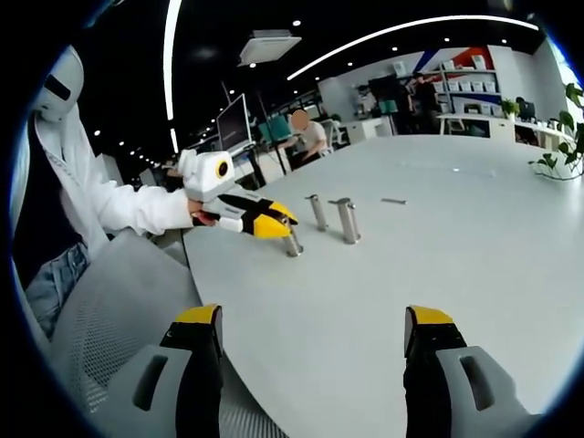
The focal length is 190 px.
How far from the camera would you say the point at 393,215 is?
0.297m

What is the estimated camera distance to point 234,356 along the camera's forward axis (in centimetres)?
16.1

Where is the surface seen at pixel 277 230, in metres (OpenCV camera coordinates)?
(-0.033, 0.009, 0.251)

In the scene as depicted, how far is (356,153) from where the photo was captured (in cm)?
77.5

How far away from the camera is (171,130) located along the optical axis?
12.206 feet

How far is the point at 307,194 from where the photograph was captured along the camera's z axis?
51.0 centimetres

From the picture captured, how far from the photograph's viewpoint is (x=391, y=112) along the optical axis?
319.1 cm

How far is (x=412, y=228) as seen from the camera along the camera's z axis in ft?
0.828

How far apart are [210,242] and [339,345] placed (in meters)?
0.401

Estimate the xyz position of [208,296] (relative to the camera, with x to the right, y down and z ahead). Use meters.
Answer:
(-0.148, 0.113, 0.263)

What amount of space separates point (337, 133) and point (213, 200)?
357.2 centimetres

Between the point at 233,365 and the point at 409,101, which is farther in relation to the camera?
the point at 409,101

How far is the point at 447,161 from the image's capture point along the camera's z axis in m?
0.426

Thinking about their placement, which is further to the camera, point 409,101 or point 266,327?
point 409,101

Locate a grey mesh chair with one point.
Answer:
(119, 311)

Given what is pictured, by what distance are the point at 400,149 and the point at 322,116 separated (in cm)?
533.4

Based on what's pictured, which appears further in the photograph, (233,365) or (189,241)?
(189,241)

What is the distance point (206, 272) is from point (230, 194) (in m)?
0.156

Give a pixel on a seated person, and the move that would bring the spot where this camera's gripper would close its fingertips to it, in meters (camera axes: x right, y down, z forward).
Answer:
(310, 137), offset (0.092, -1.156, 2.168)
